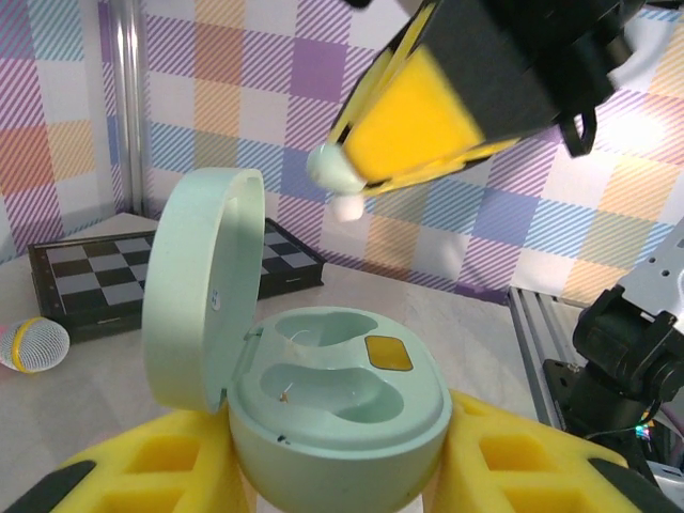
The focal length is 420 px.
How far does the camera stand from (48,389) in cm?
38.9

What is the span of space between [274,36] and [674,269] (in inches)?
24.65

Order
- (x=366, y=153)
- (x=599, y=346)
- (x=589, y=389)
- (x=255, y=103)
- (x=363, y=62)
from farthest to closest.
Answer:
(x=255, y=103), (x=363, y=62), (x=589, y=389), (x=599, y=346), (x=366, y=153)

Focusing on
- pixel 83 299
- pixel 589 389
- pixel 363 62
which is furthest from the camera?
pixel 363 62

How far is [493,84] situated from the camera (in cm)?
12.8

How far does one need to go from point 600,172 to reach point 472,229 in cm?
20.7

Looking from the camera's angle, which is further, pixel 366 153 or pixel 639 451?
pixel 639 451

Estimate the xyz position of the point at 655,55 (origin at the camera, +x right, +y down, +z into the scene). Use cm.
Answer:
(43.9, -27.9, 57.1)

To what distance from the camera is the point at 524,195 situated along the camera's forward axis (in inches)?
26.78

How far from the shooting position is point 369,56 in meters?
0.656

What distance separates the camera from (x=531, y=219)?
0.692 metres

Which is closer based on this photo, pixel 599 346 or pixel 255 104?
pixel 599 346

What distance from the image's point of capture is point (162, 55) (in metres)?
0.728

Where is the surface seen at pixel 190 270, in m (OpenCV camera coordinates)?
(-0.019, 0.002, 0.055)

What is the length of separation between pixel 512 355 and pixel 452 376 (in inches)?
4.45

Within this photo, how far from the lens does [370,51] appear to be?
0.653 metres

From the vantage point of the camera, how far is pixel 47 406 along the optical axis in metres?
0.373

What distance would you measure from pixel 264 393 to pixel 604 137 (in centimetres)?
72.1

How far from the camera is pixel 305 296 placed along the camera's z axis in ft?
2.001

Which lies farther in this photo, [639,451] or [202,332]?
[639,451]

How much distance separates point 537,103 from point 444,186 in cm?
58.7

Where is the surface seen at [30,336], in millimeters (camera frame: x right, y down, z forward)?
(-285, 73, 388)

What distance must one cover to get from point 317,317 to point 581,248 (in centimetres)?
72.5
